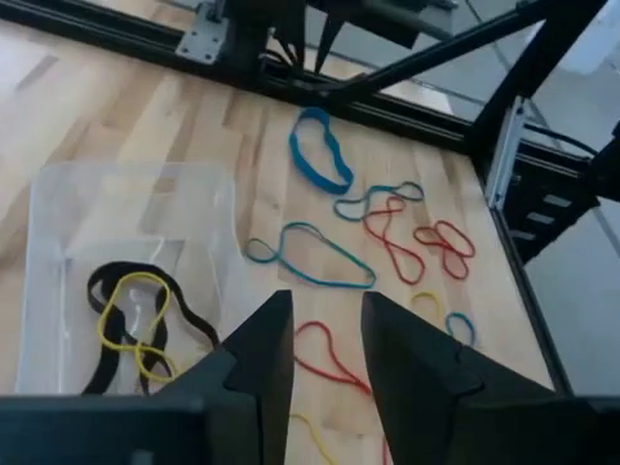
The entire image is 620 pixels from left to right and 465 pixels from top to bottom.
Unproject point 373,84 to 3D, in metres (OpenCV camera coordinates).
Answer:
(0.084, -0.196, 0.560)

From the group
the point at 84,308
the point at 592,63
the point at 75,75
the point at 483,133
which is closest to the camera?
the point at 84,308

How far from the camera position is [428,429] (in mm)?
68

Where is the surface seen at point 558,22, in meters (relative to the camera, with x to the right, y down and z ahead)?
(0.289, -0.245, 0.498)

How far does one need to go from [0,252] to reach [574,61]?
14.129 feet

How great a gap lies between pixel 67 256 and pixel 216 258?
0.389 ft

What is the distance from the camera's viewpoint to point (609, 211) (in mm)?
2426

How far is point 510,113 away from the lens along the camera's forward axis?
0.566 metres

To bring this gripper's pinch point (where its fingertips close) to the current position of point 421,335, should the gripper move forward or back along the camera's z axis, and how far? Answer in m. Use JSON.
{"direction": "back", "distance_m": 0.030}

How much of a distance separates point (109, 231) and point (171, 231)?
2.04 inches

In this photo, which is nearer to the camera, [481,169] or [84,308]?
[84,308]

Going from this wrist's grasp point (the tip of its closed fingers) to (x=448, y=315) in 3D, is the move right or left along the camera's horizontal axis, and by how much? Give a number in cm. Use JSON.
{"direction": "right", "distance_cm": 13.0}

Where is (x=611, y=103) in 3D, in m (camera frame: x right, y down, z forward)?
(2.427, -1.037, 3.459)

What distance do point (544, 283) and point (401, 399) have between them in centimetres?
200.6

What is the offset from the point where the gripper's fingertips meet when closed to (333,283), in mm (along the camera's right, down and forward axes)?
(16, 27, 282)

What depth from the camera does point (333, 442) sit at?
0.298 metres

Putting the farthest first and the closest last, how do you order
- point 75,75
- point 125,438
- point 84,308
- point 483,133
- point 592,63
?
point 592,63, point 483,133, point 75,75, point 84,308, point 125,438

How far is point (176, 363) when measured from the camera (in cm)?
29.3

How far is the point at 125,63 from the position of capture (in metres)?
0.514

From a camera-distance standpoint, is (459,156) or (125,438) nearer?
(125,438)

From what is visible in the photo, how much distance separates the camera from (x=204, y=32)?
21.46 inches

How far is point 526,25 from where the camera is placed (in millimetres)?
502

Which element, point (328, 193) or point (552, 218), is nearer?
point (328, 193)

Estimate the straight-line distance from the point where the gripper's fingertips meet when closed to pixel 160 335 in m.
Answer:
0.220

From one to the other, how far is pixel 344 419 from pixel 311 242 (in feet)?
0.561

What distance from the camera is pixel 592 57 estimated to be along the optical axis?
3532 millimetres

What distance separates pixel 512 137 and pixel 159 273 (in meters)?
0.483
